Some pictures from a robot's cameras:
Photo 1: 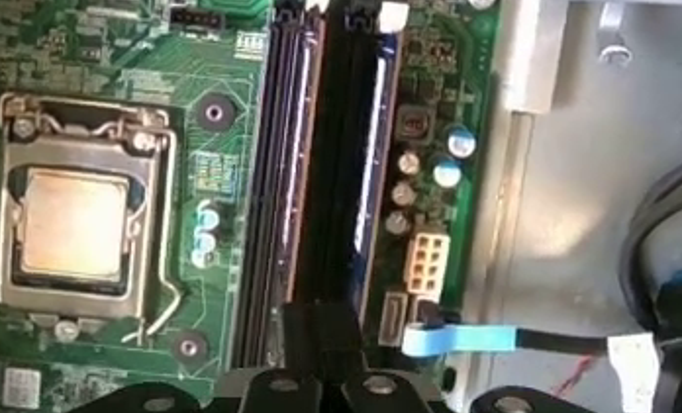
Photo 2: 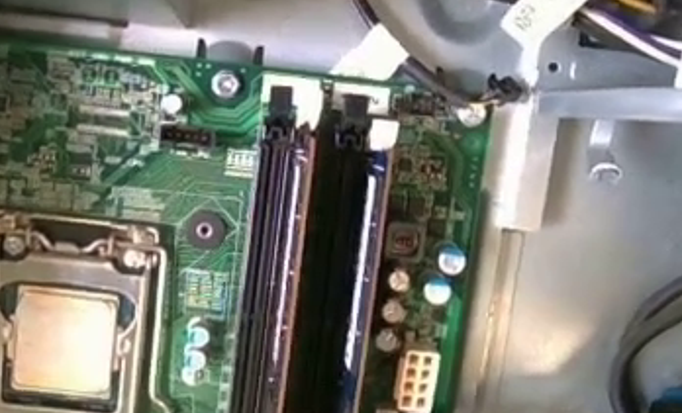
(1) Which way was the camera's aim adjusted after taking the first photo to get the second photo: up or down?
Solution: Up.
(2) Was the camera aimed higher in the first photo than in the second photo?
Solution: No.
